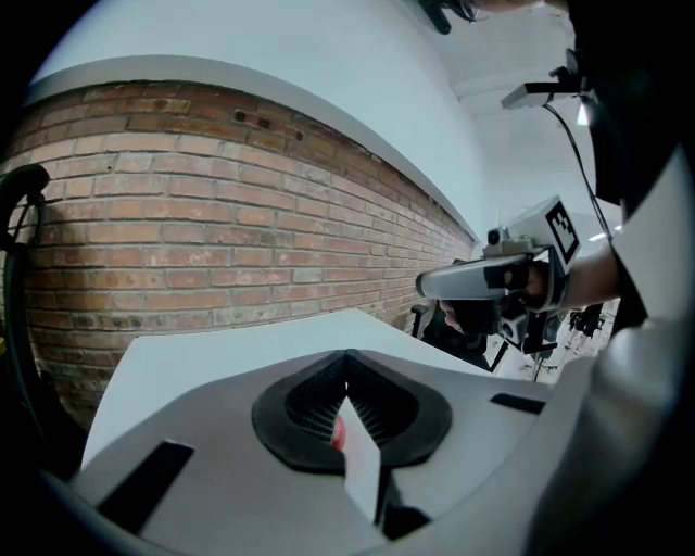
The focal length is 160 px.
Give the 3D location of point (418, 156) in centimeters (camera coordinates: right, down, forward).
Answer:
(32.2, -54.1, 61.1)

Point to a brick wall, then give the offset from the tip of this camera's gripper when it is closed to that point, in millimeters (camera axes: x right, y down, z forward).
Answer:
(216, 216), offset (-337, -204, 226)

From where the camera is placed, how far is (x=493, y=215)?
7.093 ft

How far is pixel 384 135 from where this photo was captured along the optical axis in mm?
459

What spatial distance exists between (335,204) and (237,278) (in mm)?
397

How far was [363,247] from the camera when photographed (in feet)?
2.242

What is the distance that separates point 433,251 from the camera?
119.0 cm

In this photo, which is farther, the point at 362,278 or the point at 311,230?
the point at 362,278

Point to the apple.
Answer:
(339,434)

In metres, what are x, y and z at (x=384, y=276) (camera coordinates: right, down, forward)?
(0.192, 0.000, 0.824)

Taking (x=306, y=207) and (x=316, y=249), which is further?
(x=316, y=249)

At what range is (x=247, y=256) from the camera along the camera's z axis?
408 millimetres

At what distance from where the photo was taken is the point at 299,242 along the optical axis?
50.0cm

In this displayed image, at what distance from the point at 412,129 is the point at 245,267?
85.5 cm

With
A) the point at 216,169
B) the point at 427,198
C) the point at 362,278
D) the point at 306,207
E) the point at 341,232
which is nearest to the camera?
the point at 216,169

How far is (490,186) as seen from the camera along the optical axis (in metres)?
2.246

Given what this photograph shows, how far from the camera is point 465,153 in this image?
109.3 cm

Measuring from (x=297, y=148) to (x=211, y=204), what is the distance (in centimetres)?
30.1

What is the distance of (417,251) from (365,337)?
0.743m
